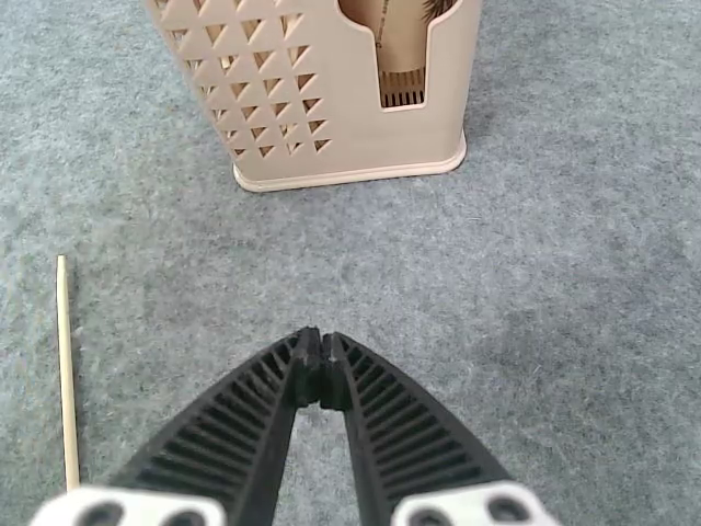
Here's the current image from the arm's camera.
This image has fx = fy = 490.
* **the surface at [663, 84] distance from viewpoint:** 30.8 cm
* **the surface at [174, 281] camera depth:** 28.5 cm
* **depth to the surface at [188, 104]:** 34.6 cm
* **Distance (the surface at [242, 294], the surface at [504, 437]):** 15.4 cm
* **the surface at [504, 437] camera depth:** 22.9 cm
